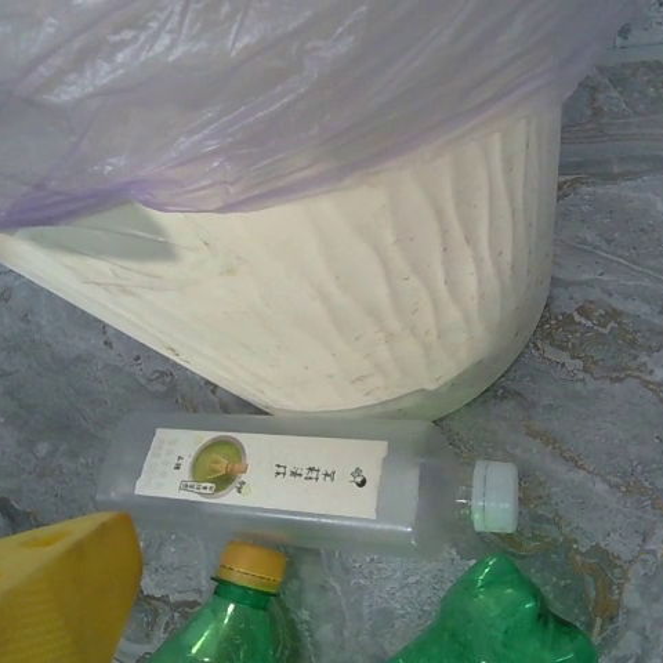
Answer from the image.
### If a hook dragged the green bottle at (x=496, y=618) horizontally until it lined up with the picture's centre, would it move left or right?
left

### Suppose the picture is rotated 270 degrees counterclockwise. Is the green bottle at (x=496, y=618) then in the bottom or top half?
bottom

